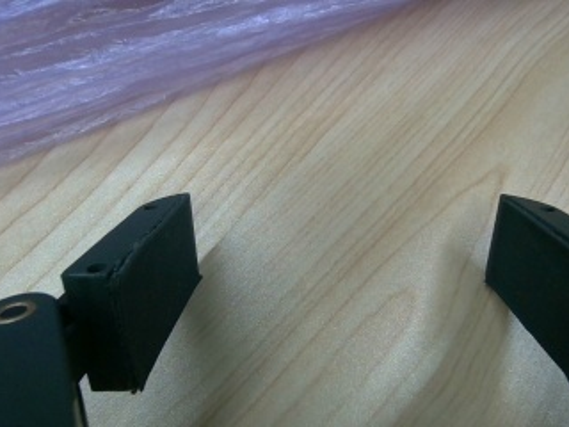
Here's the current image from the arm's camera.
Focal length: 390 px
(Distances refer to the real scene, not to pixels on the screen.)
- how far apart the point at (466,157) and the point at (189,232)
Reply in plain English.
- In the real scene, the point at (466,157) and the point at (189,232) are separated by 8.8 cm, point to point.
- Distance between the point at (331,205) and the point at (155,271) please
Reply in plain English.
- The real-world distance between the point at (331,205) and the point at (155,271) is approximately 5.7 cm.
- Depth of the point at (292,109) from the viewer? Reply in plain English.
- Looking through the camera, the point at (292,109) is about 13.1 cm away.
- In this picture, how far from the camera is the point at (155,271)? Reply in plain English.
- The point at (155,271) is at a depth of 7.3 cm.
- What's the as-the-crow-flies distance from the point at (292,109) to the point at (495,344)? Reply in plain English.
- As the crow flies, the point at (292,109) to the point at (495,344) is 9.3 cm.
